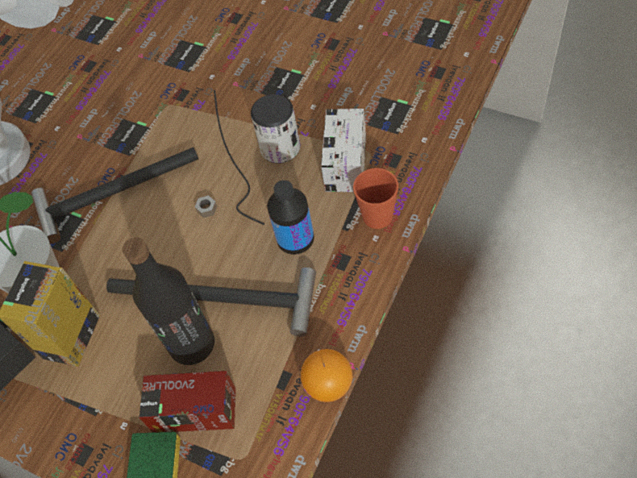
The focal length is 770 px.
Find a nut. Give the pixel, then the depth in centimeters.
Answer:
(204, 202), 135.6 centimeters

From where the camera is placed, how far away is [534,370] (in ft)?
6.946

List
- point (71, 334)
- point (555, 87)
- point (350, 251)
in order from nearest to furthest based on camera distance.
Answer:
point (71, 334)
point (350, 251)
point (555, 87)

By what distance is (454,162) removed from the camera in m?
1.362

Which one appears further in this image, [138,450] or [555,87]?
[555,87]

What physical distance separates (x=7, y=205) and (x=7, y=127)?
343 millimetres

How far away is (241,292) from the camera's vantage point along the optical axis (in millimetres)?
1235

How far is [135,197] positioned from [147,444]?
0.469m

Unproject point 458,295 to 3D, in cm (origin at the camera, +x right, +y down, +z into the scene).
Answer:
(41.1, 16.6, 225.8)

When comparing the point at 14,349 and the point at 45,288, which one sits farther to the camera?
the point at 14,349

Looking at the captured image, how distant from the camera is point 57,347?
1161 millimetres

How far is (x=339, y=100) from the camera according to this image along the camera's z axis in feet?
4.782

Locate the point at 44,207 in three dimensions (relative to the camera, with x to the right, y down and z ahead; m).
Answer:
(-0.486, -0.056, 1.364)

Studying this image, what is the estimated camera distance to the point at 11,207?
1179 millimetres

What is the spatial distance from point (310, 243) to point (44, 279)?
42.3 centimetres

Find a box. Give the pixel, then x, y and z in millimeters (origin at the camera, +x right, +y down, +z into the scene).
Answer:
(343, 148), at (42, -153, 1298)

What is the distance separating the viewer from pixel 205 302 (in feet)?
4.136

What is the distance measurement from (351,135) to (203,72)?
0.392 meters

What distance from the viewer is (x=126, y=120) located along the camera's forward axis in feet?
4.873

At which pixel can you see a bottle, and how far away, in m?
(290, 218), 1.201 m
